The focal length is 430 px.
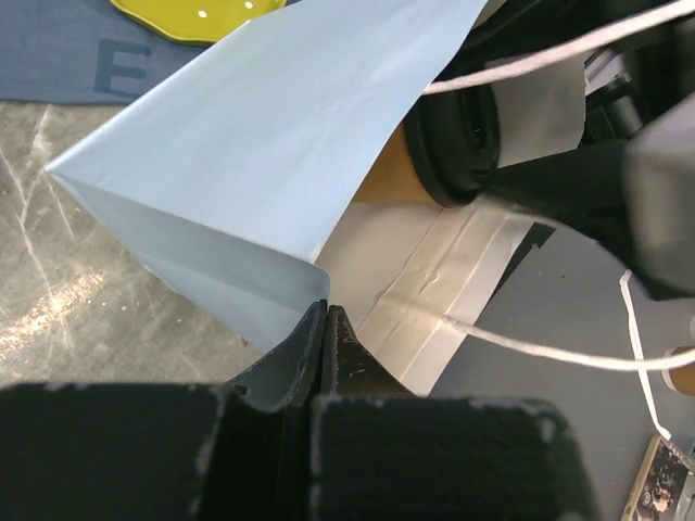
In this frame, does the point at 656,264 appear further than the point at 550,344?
No

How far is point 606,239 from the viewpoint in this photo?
183mm

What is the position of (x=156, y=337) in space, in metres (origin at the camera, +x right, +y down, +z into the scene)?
(-0.160, 0.062, 0.357)

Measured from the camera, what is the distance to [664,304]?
61.3cm

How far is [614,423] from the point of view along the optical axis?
54.3 centimetres

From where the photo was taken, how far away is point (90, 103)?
0.359 metres

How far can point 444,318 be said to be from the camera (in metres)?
0.223

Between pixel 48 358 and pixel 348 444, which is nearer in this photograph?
pixel 348 444

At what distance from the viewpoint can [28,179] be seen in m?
0.336

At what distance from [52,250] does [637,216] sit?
1.263 ft

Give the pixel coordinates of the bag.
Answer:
[273, 163]

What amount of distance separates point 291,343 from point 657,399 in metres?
0.672

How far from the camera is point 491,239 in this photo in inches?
9.43

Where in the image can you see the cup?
(384, 179)

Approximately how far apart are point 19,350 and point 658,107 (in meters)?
0.419

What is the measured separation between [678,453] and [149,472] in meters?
0.753

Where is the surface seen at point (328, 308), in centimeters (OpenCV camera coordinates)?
(-0.6, 1.5, 13.9)

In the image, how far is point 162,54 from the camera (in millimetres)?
384

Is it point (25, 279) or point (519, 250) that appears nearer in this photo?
point (25, 279)
